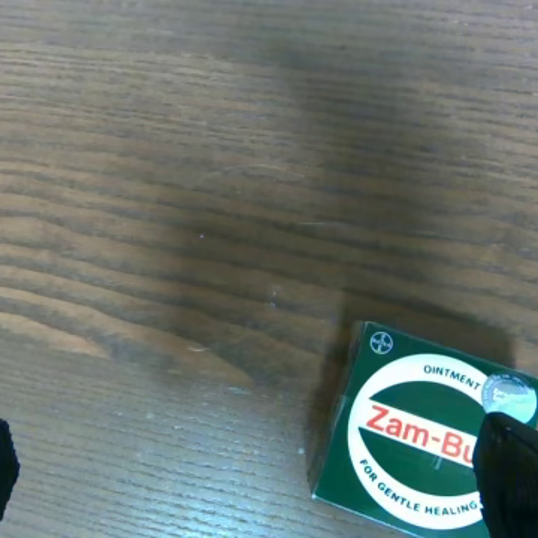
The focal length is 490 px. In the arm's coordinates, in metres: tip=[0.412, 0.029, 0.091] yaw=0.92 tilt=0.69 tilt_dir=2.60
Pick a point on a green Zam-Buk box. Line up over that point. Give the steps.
Green Zam-Buk box: pixel (393, 470)
Where the gripper would land: (250, 413)
Gap right in the picture ≈ 0.048 m
Gap up in the picture ≈ -0.016 m
Picture right, in the arm's axes = (cos(yaw), sin(yaw)) = (cos(0.92), sin(0.92)) = (0.606, 0.796)
Picture up, in the arm's axes = (-sin(yaw), cos(yaw)) = (-0.796, 0.606)
Move = gap right · picture right + gap up · picture up = 0.048 · (0.606, 0.796) + (-0.016) · (-0.796, 0.606) = (0.042, 0.029) m
New position = tip + move = (0.412, 0.029) + (0.042, 0.029) = (0.454, 0.058) m
Length of the move = √(0.042² + 0.029²) = 0.051 m
Lined up before moving (within 0.02 m)? 0.051 ≥ 0.02, so no
